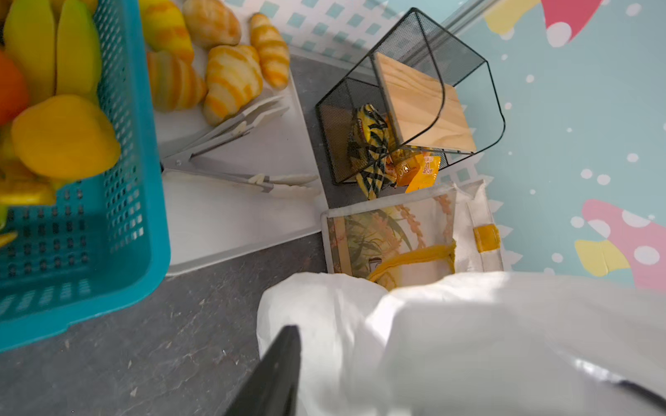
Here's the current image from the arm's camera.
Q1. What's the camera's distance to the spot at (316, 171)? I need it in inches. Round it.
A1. About 19 in

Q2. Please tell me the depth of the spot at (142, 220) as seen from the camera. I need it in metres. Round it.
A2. About 0.25 m

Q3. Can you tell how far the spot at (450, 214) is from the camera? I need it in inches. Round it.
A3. About 12 in

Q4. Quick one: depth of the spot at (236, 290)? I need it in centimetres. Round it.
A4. About 37 cm

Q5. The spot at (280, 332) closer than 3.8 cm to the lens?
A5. No

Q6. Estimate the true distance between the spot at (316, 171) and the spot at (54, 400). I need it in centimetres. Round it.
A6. About 37 cm

